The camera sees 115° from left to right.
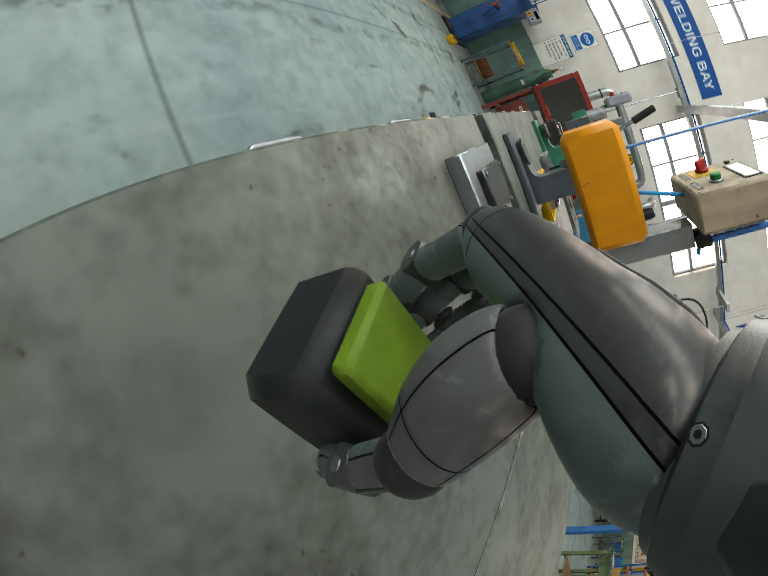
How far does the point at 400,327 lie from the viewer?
0.171m

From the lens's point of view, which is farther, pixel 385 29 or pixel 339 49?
pixel 385 29

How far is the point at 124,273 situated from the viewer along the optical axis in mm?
229

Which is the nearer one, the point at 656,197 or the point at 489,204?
the point at 489,204

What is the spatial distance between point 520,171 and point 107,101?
5.104 feet

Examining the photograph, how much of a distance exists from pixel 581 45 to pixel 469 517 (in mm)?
6815

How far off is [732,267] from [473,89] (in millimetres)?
5737

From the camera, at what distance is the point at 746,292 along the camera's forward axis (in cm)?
496.2

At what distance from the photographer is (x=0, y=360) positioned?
0.144m

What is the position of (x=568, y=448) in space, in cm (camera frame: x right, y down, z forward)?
(3.6, 3.1, 6.4)

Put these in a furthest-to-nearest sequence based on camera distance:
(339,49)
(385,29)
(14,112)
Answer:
1. (385,29)
2. (339,49)
3. (14,112)

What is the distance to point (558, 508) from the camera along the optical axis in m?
1.070

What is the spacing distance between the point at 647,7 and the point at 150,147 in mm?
6549

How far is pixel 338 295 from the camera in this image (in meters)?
0.169

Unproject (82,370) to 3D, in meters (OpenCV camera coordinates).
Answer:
(-0.196, 0.054, 0.190)

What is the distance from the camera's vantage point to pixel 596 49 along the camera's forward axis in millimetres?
4702

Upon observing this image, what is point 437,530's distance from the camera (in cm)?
47.1

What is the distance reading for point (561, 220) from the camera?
2.467 meters

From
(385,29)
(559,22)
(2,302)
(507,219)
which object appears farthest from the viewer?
(559,22)

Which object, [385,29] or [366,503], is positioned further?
[385,29]

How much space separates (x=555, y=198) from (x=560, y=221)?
3.484 ft

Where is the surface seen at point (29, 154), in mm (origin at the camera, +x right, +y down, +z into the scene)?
(-1011, -381, 704)

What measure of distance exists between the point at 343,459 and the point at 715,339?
0.131m
